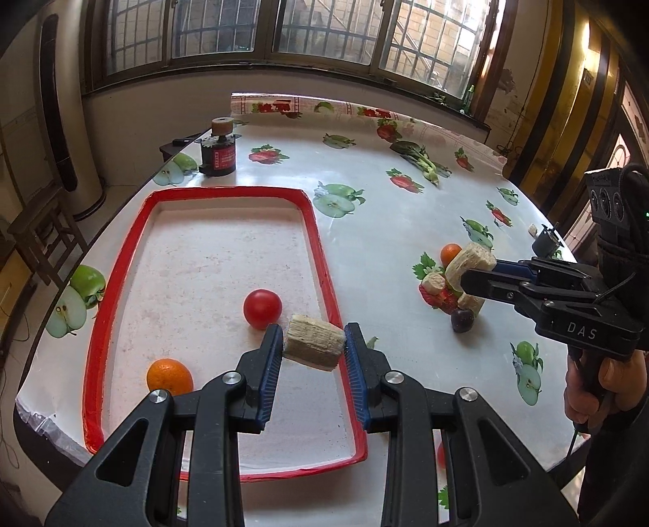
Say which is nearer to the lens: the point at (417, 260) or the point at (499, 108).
the point at (417, 260)

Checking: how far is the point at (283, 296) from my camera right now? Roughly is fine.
0.23 meters

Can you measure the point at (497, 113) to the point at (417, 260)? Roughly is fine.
1.52 meters

